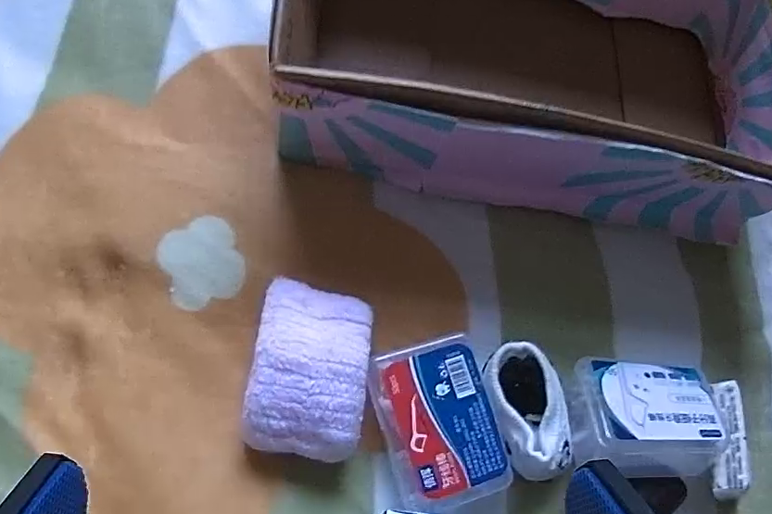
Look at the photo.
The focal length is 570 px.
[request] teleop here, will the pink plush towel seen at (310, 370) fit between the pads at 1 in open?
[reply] no
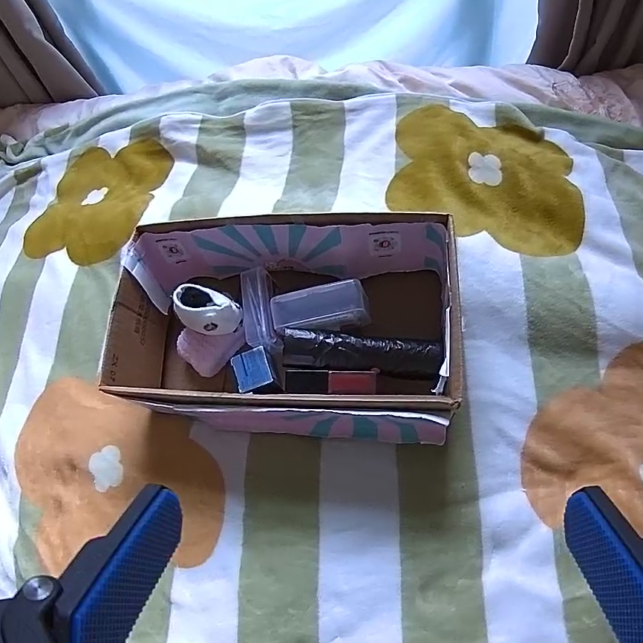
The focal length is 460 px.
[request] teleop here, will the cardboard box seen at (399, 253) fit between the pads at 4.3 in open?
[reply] no
